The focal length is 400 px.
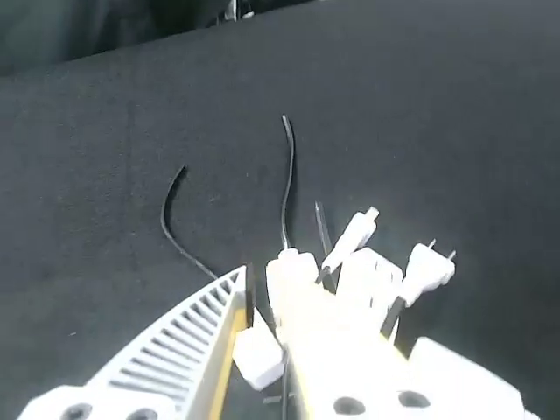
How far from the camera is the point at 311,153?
28.6 cm

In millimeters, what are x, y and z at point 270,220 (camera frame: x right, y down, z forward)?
(0, 10, 257)

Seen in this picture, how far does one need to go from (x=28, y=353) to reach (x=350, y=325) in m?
0.211

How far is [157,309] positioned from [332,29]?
29.0cm

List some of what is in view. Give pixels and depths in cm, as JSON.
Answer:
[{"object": "white block", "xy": [258, 354], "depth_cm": 18.8}]

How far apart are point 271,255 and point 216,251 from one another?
35mm

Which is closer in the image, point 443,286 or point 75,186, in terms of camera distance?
point 443,286

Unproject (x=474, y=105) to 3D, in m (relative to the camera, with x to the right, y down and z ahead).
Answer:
(0.149, -0.073, 0.292)

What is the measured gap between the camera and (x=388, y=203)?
25.4 cm

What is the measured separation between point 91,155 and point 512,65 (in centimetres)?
33.7

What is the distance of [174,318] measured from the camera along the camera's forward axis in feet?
0.318

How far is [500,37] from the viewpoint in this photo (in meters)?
0.333

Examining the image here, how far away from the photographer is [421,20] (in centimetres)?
36.1

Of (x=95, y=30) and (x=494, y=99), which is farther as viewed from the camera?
(x=95, y=30)

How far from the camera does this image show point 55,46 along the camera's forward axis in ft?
1.330

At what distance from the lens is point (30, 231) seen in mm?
278

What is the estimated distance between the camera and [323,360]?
85mm

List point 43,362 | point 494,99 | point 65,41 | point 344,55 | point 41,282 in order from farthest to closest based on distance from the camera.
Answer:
point 65,41, point 344,55, point 494,99, point 41,282, point 43,362
